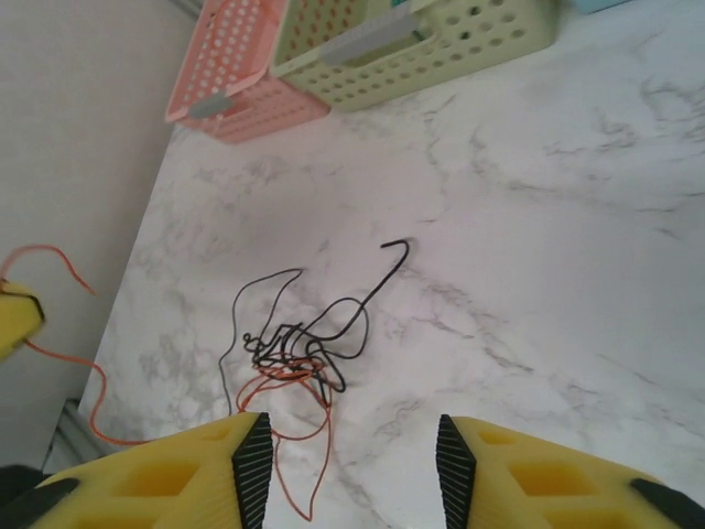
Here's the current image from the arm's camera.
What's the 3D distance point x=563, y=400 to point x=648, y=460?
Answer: About 4.1 centimetres
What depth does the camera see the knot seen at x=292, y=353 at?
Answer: About 36.2 centimetres
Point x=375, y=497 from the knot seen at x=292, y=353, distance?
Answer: About 13.3 centimetres
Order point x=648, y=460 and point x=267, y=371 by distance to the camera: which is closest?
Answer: Point x=648, y=460
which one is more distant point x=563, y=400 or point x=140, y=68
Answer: Point x=140, y=68
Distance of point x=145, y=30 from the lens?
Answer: About 75.7 centimetres
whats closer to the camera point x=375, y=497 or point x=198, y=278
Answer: Point x=375, y=497
